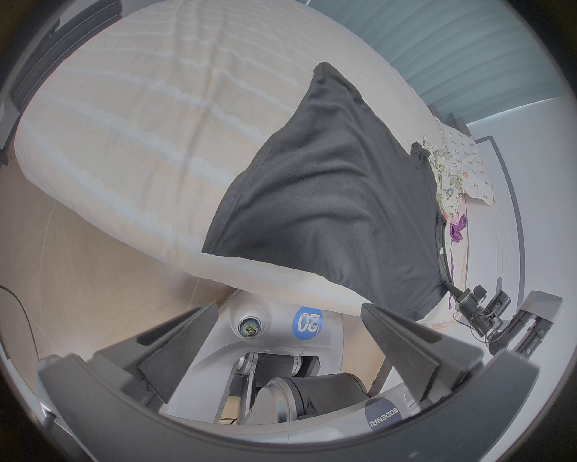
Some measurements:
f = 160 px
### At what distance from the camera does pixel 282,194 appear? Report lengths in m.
0.174 m

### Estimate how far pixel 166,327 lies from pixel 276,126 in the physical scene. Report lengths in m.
0.239 m

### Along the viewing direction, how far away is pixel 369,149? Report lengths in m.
0.258 m

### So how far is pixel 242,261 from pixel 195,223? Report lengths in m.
0.062 m

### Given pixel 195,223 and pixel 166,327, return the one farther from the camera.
Pixel 195,223

